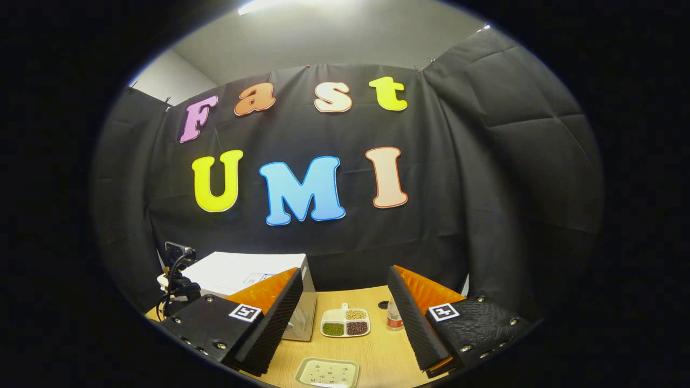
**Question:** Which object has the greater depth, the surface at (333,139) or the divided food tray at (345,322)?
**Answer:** surface at (333,139)

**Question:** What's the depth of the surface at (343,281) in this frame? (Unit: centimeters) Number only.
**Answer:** 70.8

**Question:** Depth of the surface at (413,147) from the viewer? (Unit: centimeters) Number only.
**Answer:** 72.6

